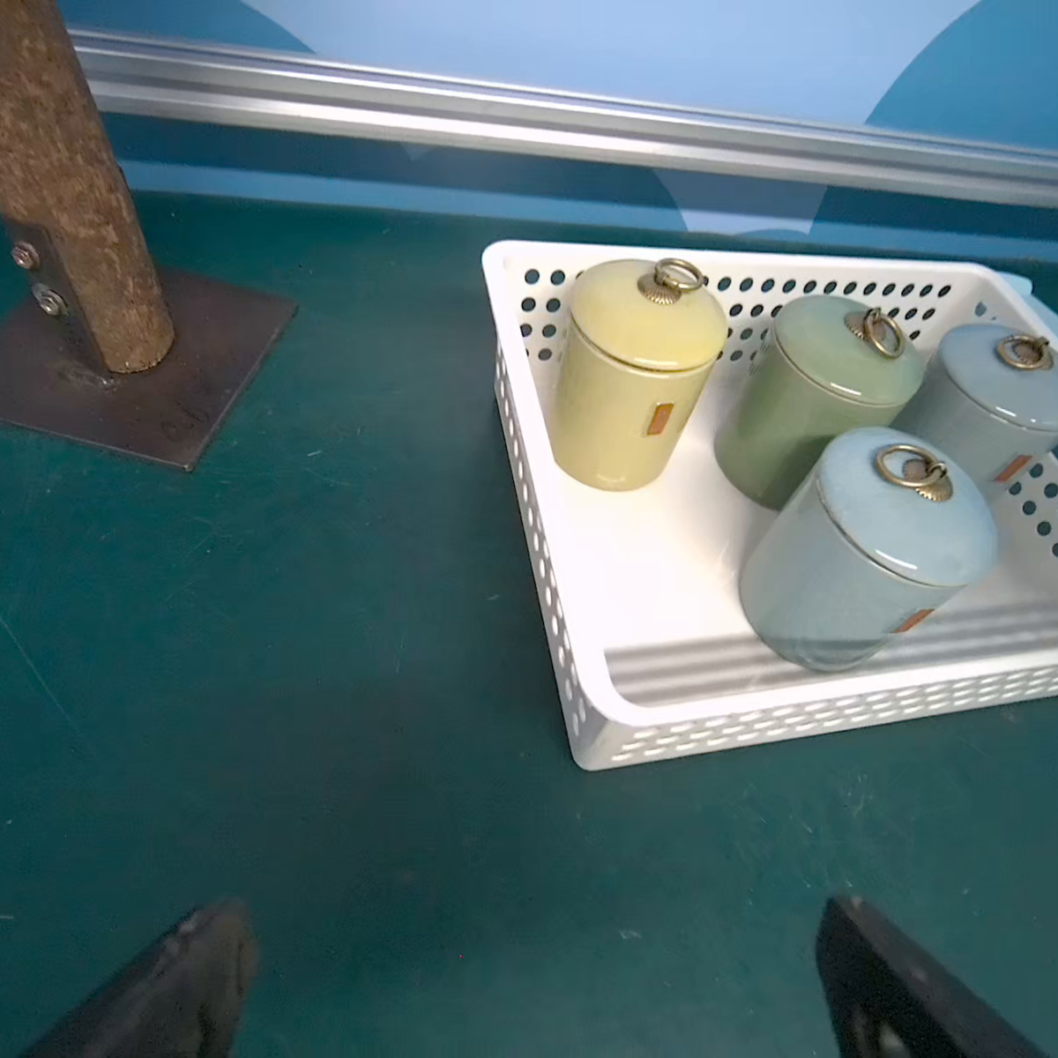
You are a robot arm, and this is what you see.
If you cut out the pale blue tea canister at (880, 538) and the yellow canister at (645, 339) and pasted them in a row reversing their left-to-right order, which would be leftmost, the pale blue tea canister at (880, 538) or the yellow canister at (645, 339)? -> the pale blue tea canister
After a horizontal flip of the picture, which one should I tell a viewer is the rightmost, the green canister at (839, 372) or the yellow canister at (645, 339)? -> the yellow canister
